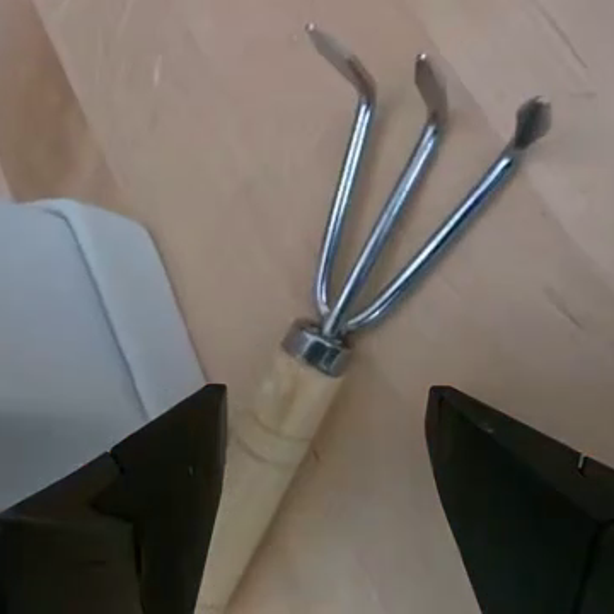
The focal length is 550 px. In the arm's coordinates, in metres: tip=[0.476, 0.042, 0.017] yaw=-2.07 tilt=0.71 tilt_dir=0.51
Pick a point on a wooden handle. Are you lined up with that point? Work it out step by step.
Wooden handle: pixel (270, 425)
Where the gripper would land if lowered straight down: (370, 396)
Offset right in the image ≈ -0.016 m
Offset up in the image ≈ -0.006 m
Image right, in the arm's axes = (cos(yaw), sin(yaw)) = (cos(-2.07), sin(-2.07)) = (-0.479, -0.878)
Image up, in the arm's axes = (-sin(yaw), cos(yaw)) = (0.878, -0.479)
Move = offset right × image right + offset up × image up = -0.016 × (-0.479, -0.878) + (-0.006) × (0.878, -0.479) = (0.002, 0.017) m
New position = tip + move = (0.476, 0.042) + (0.002, 0.017) = (0.478, 0.059) m
Length of the move = √(0.002² + 0.017²) = 0.017 m
Lined up (within 0.02 m)? 0.017 < 0.02, so yes
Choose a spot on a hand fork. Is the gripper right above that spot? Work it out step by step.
Hand fork: pixel (316, 348)
Where the gripper would land if lowered straight down: (370, 396)
Offset right in the image ≈ -0.006 m
Offset up in the image ≈ 0.011 m
Image right, in the arm's axes = (cos(yaw), sin(yaw)) = (cos(-2.07), sin(-2.07)) = (-0.479, -0.878)
Image up, in the arm's axes = (-sin(yaw), cos(yaw)) = (0.878, -0.479)
Move = offset right × image right + offset up × image up = -0.006 × (-0.479, -0.878) + 0.011 × (0.878, -0.479) = (0.013, 0.000) m
New position = tip + move = (0.476, 0.042) + (0.013, 0.000) = (0.489, 0.042) m
Length of the move = √(0.013² + 0.000²) = 0.013 m
Lined up (within 0.02 m)? 0.013 < 0.02, so yes
